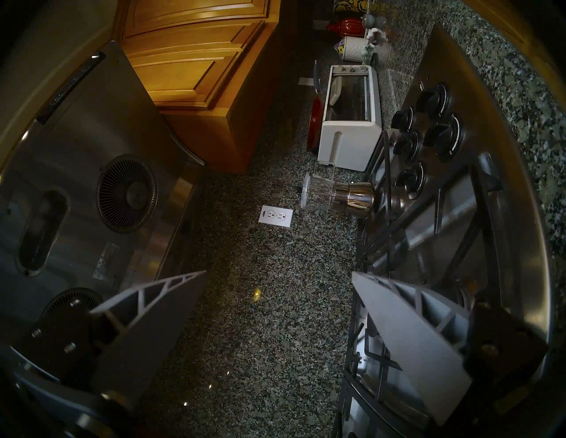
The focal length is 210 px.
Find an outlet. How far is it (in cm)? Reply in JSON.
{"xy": [272, 215], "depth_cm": 76.0}
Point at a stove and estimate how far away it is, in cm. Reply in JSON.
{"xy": [454, 227], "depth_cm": 21.2}
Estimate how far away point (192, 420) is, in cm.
49.2
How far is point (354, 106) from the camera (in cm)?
68.0
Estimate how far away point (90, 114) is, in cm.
39.8
